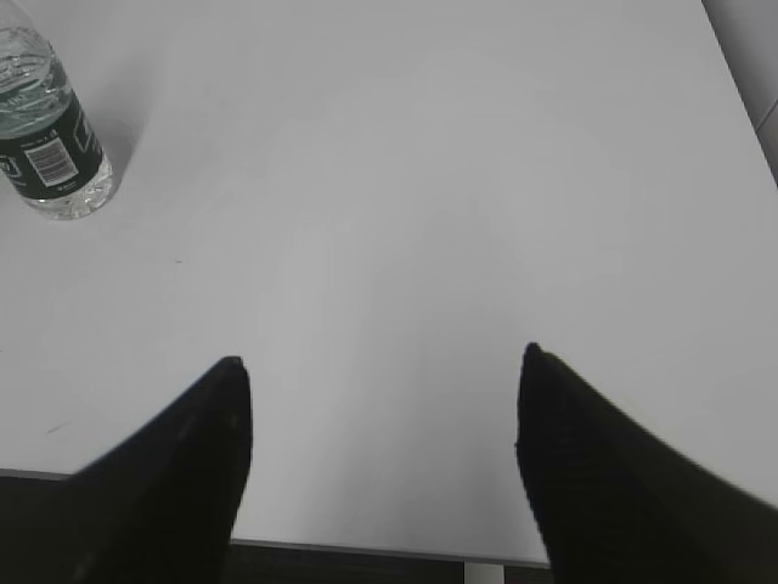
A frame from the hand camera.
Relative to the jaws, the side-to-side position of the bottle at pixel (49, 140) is 195 mm left.
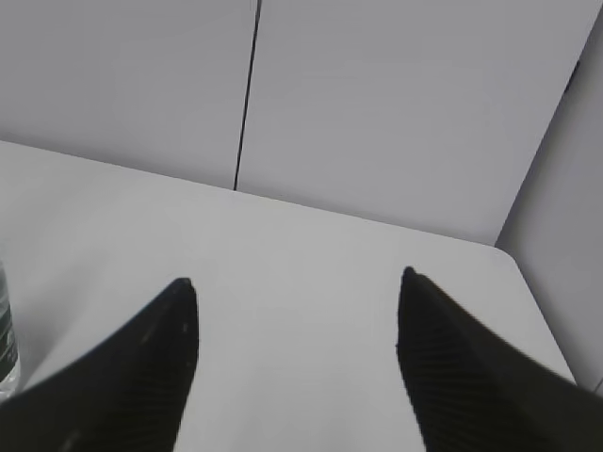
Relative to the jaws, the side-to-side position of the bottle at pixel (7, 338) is 192 mm left.
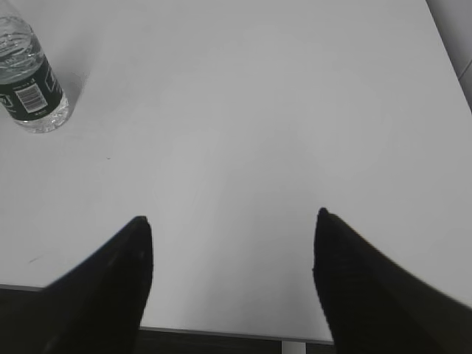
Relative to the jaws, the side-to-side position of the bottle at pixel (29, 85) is 195 mm left.
